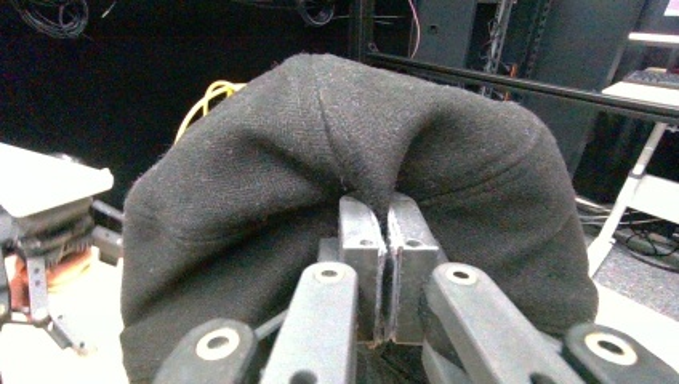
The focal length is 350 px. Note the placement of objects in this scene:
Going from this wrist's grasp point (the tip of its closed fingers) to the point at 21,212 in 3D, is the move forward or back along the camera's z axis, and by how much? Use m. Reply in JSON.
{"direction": "forward", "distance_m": 0.132}

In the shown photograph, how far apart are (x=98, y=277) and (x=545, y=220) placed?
548mm

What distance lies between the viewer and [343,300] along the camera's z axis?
6.4 centimetres

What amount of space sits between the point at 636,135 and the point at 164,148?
2.185 m

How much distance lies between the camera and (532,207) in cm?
10.9

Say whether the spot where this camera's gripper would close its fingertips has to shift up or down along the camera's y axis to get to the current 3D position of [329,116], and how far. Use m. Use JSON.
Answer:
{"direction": "up", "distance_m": 0.027}

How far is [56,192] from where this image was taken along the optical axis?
259mm

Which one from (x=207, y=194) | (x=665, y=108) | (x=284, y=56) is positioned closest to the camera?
(x=207, y=194)

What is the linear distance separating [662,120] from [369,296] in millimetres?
1228

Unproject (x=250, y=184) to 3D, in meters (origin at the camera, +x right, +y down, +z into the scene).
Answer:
(-0.024, -0.002, 0.094)

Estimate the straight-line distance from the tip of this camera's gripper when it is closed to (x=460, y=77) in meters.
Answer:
1.316

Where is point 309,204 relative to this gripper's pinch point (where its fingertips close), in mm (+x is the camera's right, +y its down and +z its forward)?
(-17, -3, -10)

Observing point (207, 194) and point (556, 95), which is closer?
point (207, 194)

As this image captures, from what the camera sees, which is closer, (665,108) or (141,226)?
(141,226)

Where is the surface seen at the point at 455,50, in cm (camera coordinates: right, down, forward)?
(46.2, -56.0, 137.2)

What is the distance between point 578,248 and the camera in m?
0.120

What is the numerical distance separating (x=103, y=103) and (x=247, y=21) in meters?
0.552

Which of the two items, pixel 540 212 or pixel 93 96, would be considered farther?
pixel 93 96

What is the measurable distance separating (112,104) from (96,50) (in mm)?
157

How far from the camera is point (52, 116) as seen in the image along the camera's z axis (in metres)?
0.977

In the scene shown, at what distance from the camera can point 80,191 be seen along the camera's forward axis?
278mm

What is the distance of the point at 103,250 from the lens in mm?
304

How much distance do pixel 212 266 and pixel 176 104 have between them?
1.242 meters

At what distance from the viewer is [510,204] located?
0.355 feet

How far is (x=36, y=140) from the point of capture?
0.973 metres

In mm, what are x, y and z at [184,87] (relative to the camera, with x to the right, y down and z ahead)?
(-527, -359, 1188)

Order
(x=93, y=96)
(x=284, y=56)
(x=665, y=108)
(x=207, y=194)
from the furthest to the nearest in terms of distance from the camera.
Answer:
(x=284, y=56) → (x=93, y=96) → (x=665, y=108) → (x=207, y=194)
